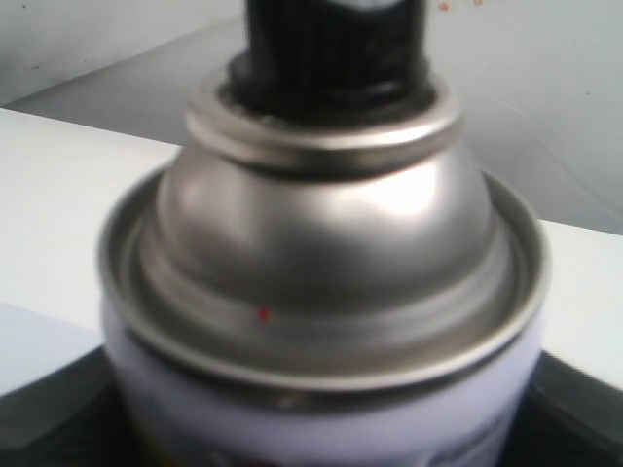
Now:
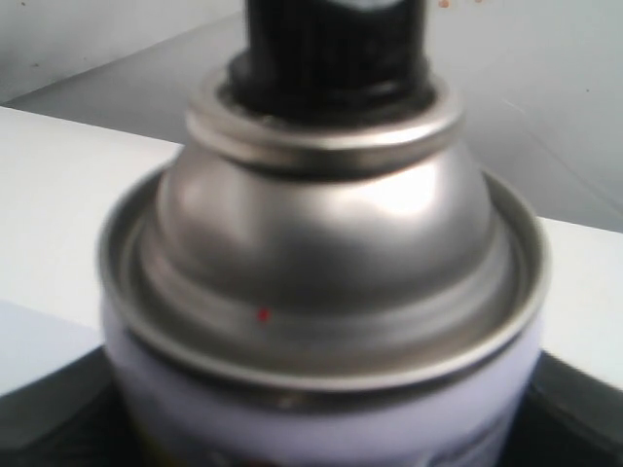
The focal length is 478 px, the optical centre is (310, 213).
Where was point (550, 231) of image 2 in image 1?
[550, 231]
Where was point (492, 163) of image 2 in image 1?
[491, 165]
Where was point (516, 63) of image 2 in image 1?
[515, 65]
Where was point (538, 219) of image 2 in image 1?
[539, 221]
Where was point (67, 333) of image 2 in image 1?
[66, 333]
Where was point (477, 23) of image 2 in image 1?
[476, 26]
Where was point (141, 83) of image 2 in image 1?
[141, 85]
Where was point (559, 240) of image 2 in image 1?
[559, 242]
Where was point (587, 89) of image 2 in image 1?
[586, 92]
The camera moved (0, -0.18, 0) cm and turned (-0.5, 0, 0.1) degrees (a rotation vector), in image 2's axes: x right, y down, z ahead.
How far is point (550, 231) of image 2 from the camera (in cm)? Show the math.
Same point in image 1: (550, 231)
Lens distortion: small
Corrected for the turn = (550, 231) rotated by (0.5, 0, -0.1) degrees = (550, 226)
Disparity in y = 226 - 231 = -5 px, too small to triangulate
Depth by eye ≈ 32.5 cm
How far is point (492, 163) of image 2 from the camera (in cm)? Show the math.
Same point in image 1: (491, 165)
Lens distortion: small
Corrected for the turn = (491, 165) rotated by (0.5, 0, -0.1) degrees = (491, 160)
Disparity in y = 160 - 163 = -3 px, too small to triangulate
Depth by eye ≈ 41.5 cm
